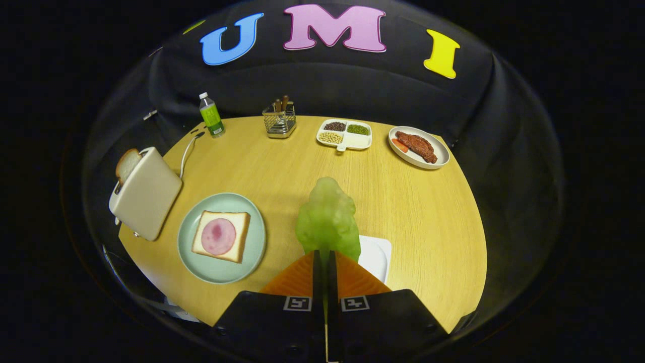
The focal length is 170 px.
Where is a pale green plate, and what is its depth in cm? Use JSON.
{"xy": [218, 271], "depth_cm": 20.6}
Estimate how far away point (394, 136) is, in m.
0.481
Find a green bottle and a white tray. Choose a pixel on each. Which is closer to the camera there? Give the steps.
Green bottle: pixel (207, 105), depth ≈ 40.1 cm
White tray: pixel (357, 141), depth ≈ 45.3 cm
Compare the depths: 40.1 < 45.3
Closer: green bottle
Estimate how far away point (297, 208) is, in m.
0.320
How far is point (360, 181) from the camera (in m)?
0.370
